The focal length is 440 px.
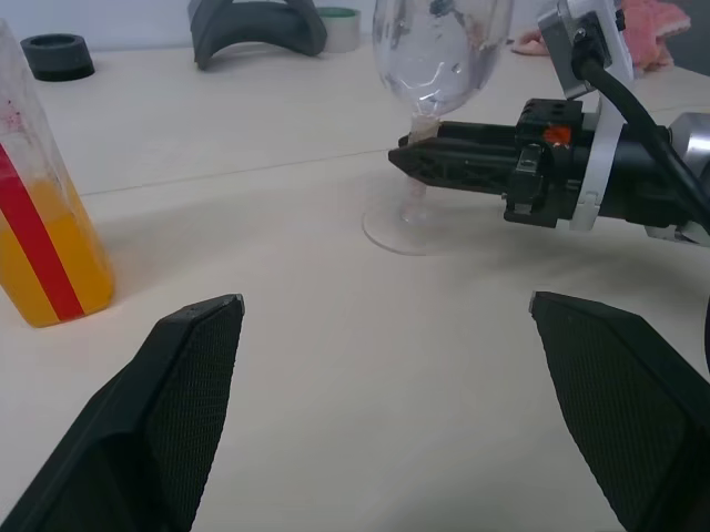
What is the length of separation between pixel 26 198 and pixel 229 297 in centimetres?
16.9

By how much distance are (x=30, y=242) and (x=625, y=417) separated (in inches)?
9.96

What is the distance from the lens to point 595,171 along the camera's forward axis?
0.738 ft

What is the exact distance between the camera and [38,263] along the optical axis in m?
0.221

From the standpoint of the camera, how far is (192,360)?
7.2cm

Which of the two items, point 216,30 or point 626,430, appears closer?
point 626,430

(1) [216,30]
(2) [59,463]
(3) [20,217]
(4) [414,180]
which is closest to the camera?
(2) [59,463]

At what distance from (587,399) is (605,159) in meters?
0.184

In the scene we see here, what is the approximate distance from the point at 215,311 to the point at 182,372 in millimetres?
20

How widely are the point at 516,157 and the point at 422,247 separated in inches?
3.56

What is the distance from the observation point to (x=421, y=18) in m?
0.210

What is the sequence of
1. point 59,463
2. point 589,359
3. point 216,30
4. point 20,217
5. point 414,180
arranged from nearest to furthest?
point 59,463 < point 589,359 < point 20,217 < point 414,180 < point 216,30

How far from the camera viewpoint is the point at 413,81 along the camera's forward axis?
227mm

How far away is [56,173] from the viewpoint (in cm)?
21.6

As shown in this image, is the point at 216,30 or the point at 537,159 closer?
the point at 537,159

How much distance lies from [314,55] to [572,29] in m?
0.511

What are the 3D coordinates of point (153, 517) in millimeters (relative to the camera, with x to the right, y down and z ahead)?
(-29, 36, 63)

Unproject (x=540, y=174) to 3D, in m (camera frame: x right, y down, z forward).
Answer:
(0.098, -0.050, 0.230)

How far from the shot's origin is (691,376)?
6.4 centimetres

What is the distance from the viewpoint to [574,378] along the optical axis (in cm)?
8.6

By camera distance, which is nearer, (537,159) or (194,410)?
(194,410)

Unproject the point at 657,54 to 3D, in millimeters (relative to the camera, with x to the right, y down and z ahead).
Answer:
(471, -334, 673)

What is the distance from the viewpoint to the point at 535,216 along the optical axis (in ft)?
0.823
